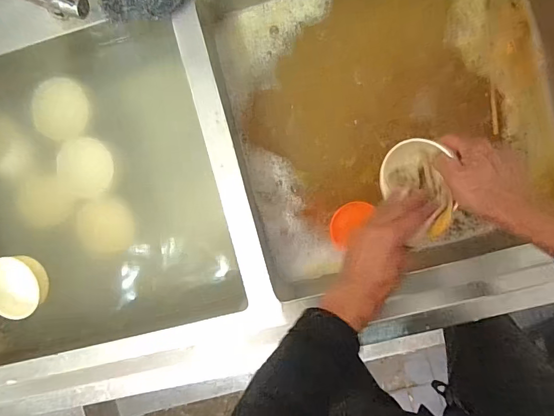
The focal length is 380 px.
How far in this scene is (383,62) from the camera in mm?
625

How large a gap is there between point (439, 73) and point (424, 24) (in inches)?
3.33

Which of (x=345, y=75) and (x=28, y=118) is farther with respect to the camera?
(x=28, y=118)

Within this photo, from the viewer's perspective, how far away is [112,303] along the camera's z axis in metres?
0.793

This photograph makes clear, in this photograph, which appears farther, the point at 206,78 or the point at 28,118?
the point at 28,118

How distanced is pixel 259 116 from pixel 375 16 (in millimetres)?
255

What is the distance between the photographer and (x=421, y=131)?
0.617 metres

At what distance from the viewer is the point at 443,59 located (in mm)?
615

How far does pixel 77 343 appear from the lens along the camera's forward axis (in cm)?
77.3

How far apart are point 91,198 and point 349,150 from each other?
19.39 inches

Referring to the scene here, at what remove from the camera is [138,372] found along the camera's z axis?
64.3 cm

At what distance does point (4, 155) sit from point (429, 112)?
30.52 inches

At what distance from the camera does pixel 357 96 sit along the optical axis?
2.090 feet

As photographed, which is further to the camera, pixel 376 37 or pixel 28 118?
pixel 28 118

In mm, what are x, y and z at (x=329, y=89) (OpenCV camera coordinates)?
(90, -203, 643)

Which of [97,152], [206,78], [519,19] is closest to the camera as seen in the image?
[206,78]

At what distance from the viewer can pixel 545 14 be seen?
1.843 ft

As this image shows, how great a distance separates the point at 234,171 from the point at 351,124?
0.744 ft

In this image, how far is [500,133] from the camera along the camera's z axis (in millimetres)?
630

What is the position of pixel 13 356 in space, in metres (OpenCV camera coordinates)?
(-0.490, 0.274, 0.726)

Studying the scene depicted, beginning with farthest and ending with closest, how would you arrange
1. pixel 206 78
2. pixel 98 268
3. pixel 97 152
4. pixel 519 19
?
pixel 98 268, pixel 97 152, pixel 519 19, pixel 206 78

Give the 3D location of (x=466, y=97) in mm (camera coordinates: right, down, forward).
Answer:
(309, -181, 617)

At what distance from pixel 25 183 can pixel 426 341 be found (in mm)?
1385
